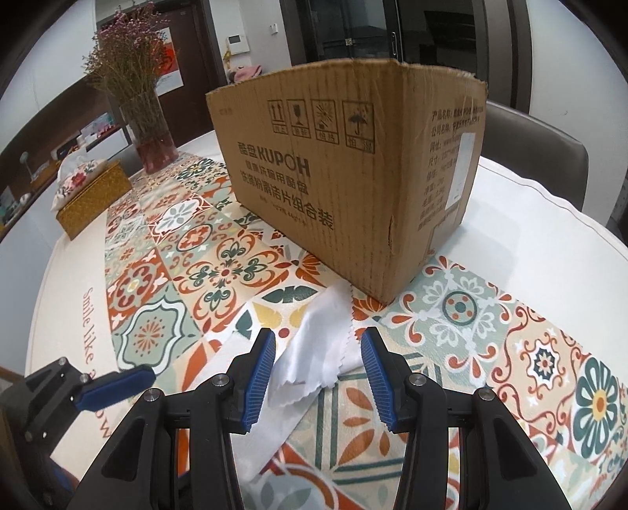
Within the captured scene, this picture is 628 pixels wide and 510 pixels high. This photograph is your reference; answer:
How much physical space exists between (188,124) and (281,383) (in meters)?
2.264

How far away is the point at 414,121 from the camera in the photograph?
0.077 m

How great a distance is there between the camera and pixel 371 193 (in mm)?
111

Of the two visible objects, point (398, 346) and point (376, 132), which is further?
point (398, 346)

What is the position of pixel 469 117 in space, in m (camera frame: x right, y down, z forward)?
(0.096, -0.096, 0.108)

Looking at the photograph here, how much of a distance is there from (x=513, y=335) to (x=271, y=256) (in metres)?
0.221

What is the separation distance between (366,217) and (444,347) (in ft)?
0.335

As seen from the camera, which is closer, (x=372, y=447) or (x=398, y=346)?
(x=372, y=447)

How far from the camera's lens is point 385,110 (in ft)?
0.251

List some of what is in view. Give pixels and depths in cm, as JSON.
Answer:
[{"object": "cardboard box", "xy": [345, 177], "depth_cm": 11.7}]

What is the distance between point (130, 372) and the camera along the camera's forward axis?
0.329ft

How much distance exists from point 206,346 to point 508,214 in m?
0.352

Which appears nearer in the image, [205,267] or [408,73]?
[408,73]

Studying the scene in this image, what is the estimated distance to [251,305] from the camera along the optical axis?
0.190m

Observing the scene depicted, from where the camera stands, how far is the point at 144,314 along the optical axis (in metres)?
0.198

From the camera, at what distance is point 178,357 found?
0.532 ft

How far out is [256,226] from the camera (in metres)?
0.261

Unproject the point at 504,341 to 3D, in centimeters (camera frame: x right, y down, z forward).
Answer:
(13.8, 5.3, 13.3)
